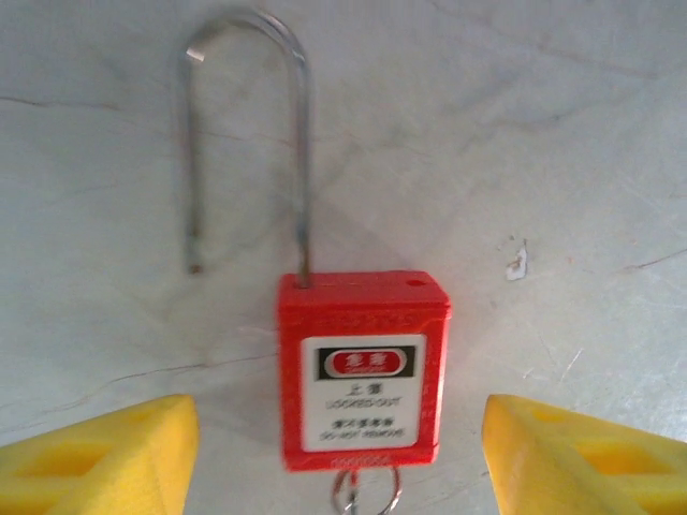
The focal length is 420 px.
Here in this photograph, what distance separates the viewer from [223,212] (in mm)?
101

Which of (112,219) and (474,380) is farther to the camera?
(474,380)

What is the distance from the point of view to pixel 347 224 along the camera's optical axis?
0.105 meters

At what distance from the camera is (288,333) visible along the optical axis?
3.54 inches

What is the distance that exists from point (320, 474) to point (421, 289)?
0.235ft

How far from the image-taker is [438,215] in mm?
106

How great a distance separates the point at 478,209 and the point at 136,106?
0.274 feet

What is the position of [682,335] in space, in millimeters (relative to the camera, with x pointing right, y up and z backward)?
(103, -23, -124)

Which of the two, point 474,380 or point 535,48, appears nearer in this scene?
point 535,48

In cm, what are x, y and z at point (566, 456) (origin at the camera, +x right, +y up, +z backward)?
(3.5, -3.1, -6.4)

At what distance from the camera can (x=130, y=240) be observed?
10.1 centimetres

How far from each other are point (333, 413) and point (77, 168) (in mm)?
81

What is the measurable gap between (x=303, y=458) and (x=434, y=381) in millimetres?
36

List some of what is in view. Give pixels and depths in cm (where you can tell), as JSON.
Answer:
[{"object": "grey tabletop", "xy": [557, 129], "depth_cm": 10.2}, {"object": "red plastic padlock", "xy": [363, 370], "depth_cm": 9.4}, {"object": "metal ring", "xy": [365, 496]}]

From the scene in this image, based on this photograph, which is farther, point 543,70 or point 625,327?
point 625,327

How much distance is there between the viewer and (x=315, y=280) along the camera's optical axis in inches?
4.03

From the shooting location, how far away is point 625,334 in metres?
0.123

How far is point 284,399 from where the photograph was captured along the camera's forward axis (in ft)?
0.312
